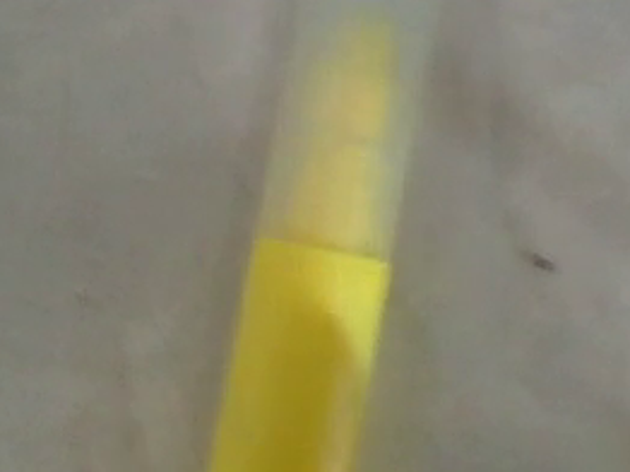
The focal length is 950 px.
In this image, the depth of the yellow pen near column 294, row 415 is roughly 10.4 cm.
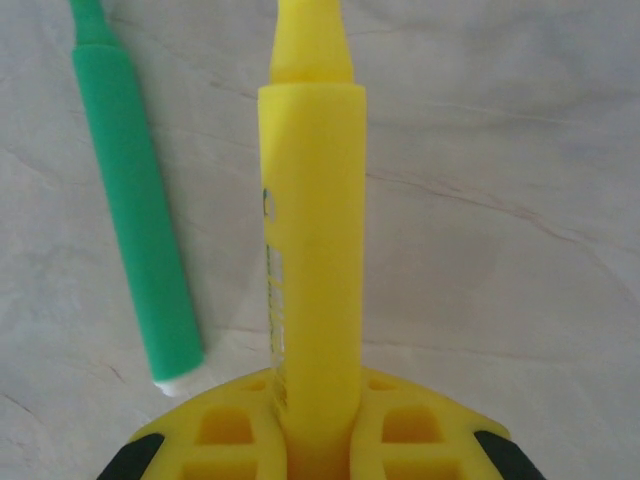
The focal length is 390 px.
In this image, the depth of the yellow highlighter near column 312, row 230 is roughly 5.1 cm.
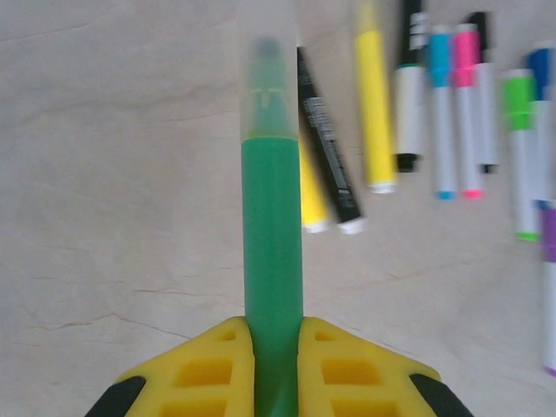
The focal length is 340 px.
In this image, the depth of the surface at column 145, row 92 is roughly 19.7 cm.
